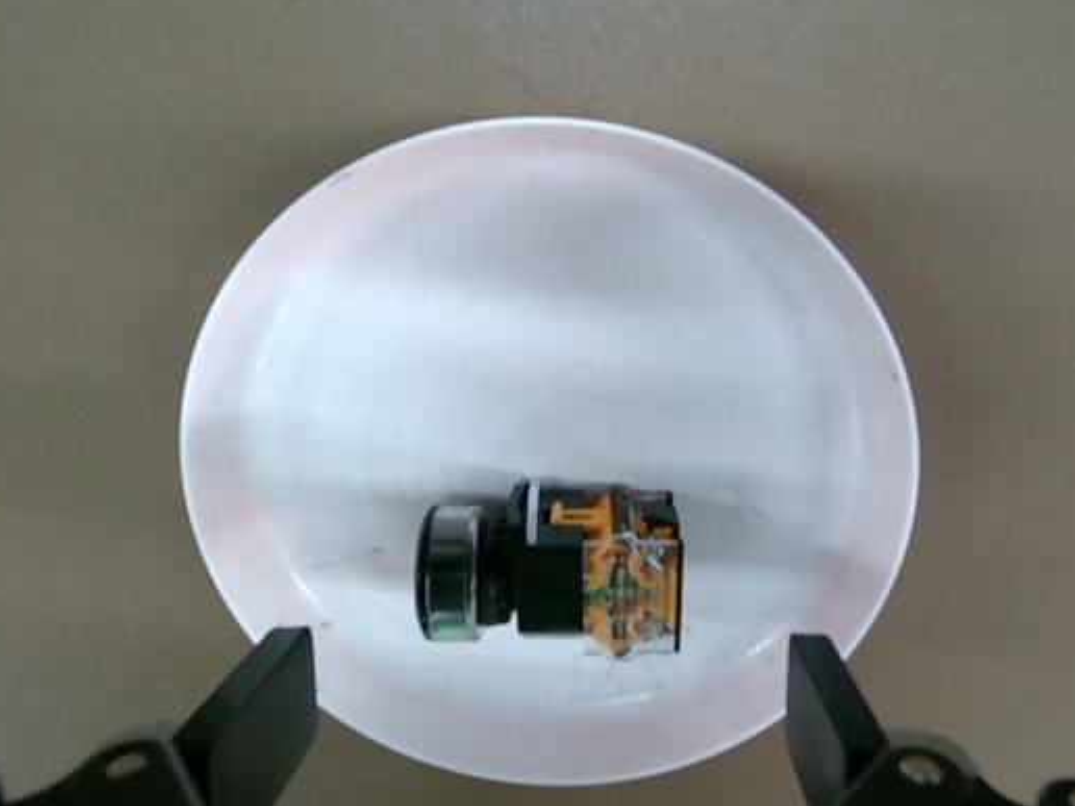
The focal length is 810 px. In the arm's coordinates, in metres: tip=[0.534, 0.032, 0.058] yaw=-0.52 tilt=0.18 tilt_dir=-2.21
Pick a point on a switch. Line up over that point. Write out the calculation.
Switch: at (555, 573)
Spot straight below the gripper: (568, 563)
Offset right in the image ≈ -0.003 m
Offset up in the image ≈ -0.003 m
Image right, in the arm's axes = (cos(yaw), sin(yaw)) = (cos(-0.52), sin(-0.52)) = (0.868, -0.497)
Image up, in the arm's axes = (-sin(yaw), cos(yaw)) = (0.497, 0.868)
Move = offset right × image right + offset up × image up = -0.003 × (0.868, -0.497) + (-0.003) × (0.497, 0.868) = (-0.004, -0.001) m
New position = tip + move = (0.534, 0.032) + (-0.004, -0.001) = (0.530, 0.031) m
Length of the move = √((-0.004)² + (-0.001)²) = 0.004 m
Lined up to begin with (within 0.02 m)? 0.004 < 0.02, so yes
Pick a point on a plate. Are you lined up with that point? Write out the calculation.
Plate: at (563, 315)
Spot straight below the gripper: (568, 563)
Offset right in the image ≈ -0.002 m
Offset up in the image ≈ 0.055 m
Image right, in the arm's axes = (cos(yaw), sin(yaw)) = (cos(-0.52), sin(-0.52)) = (0.868, -0.497)
Image up, in the arm's axes = (-sin(yaw), cos(yaw)) = (0.497, 0.868)
Move = offset right × image right + offset up × image up = -0.002 × (0.868, -0.497) + 0.055 × (0.497, 0.868) = (0.026, 0.049) m
New position = tip + move = (0.534, 0.032) + (0.026, 0.049) = (0.560, 0.081) m
Length of the move = √(0.026² + 0.049²) = 0.055 m
Lined up (within 0.02 m)? 0.055 ≥ 0.02, so no
